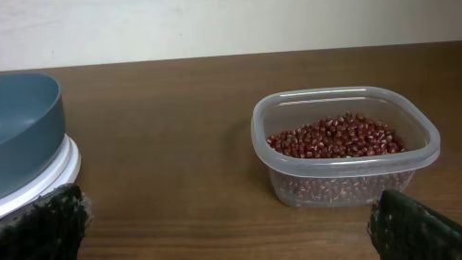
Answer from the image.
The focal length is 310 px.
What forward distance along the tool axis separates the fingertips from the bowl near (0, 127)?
Around 23.2 centimetres.
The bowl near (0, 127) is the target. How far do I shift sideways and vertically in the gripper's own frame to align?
Left 27.5 centimetres; down 11.7 centimetres.
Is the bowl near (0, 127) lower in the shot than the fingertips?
No.
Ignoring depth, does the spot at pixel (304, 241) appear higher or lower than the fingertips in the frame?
Lower.
